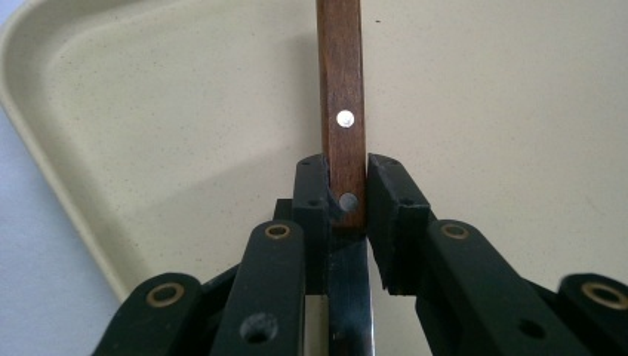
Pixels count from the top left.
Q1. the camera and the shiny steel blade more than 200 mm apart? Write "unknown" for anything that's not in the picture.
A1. No.

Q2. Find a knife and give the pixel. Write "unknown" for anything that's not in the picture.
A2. x=341, y=111

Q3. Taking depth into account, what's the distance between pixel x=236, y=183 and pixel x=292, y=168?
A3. 22 mm.

